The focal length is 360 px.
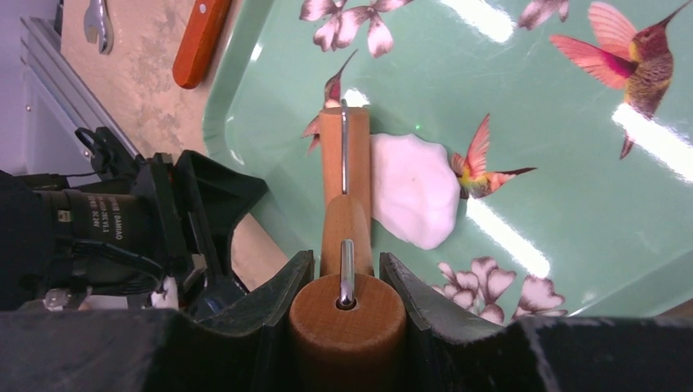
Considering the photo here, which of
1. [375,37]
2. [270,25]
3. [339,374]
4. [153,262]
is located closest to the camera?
[339,374]

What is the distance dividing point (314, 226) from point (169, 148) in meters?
0.20

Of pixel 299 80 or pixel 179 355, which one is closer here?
pixel 179 355

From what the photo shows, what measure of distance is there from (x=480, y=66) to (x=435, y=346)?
17.2 centimetres

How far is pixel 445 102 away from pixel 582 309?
0.14m

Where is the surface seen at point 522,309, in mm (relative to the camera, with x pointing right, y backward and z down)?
(105, -218, 67)

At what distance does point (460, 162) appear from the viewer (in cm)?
21.4

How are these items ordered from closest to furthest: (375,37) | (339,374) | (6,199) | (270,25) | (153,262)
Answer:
(339,374), (6,199), (153,262), (375,37), (270,25)

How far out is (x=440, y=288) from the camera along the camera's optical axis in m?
0.24

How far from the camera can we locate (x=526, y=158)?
0.19 meters

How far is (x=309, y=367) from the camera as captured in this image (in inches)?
3.15

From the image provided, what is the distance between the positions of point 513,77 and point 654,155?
0.246 feet

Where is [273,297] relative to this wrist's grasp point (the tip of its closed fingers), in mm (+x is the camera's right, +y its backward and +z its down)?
(-19, 56, -1)

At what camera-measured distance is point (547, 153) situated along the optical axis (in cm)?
18.8

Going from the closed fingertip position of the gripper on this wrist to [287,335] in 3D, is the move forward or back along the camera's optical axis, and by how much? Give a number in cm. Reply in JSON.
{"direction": "back", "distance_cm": 5.8}

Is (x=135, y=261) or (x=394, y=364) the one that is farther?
(x=135, y=261)

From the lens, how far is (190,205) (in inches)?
8.81

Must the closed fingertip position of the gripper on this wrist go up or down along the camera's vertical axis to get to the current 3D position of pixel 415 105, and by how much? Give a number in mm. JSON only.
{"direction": "up", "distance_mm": 85}

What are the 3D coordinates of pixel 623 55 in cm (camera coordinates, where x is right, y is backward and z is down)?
(12.4, -16.1, -6.7)

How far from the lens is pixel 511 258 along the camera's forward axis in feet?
0.70

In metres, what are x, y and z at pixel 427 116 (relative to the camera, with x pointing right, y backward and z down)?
(0.046, -0.217, -0.052)

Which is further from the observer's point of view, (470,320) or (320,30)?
(320,30)

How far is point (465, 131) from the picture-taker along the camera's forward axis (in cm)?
20.7

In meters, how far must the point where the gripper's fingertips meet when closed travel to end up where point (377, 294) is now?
0.06

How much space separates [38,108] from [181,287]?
52.5 centimetres

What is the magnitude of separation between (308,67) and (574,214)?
7.63 inches

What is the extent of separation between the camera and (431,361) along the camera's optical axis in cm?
6.7
